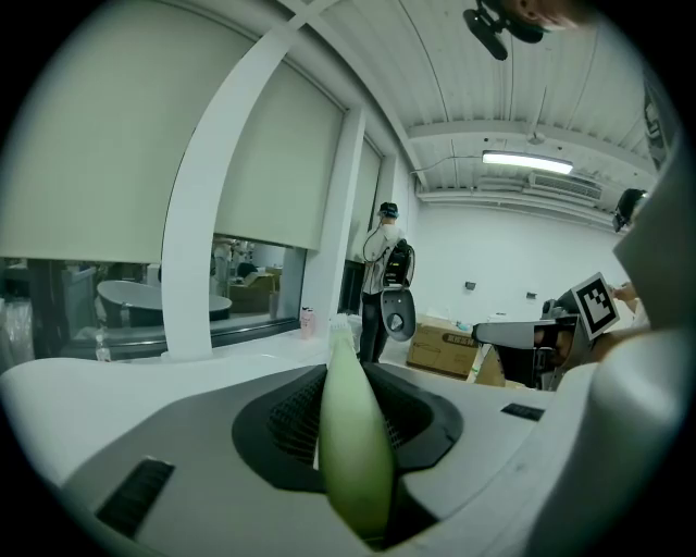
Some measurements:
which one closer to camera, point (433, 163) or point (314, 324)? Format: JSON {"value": "point (314, 324)"}
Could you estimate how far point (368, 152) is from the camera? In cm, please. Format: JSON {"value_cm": 165}
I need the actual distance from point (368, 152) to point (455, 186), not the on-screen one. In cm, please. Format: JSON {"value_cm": 217}
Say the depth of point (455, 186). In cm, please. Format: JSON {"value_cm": 267}
